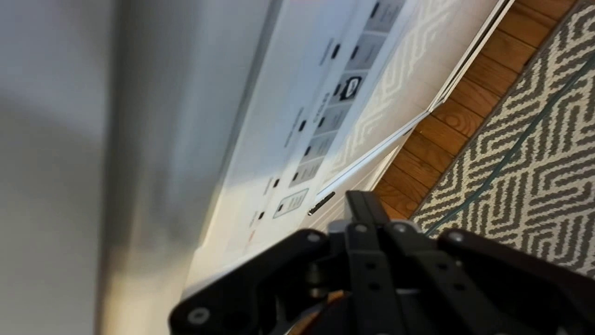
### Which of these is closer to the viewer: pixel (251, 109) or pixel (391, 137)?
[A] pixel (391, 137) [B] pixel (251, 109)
[B] pixel (251, 109)

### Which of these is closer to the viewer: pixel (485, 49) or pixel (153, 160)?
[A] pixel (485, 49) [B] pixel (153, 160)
[B] pixel (153, 160)

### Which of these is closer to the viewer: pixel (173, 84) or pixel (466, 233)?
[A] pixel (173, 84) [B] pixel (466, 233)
[A] pixel (173, 84)

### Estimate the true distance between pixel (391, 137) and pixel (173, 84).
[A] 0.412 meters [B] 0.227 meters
[A] 0.412 meters

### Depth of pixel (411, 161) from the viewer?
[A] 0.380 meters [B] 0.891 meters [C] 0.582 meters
[B] 0.891 meters

